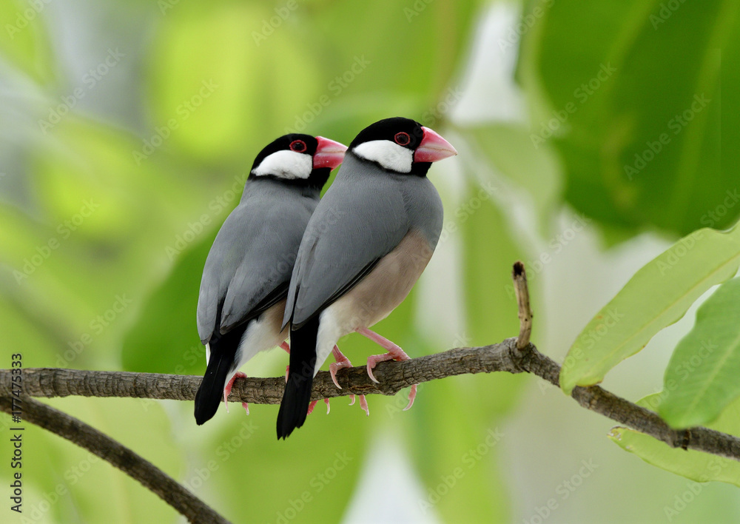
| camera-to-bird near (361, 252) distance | 41.7 cm |
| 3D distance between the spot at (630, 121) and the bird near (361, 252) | 13.5 cm |
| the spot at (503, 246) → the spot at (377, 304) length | 7.4 cm |
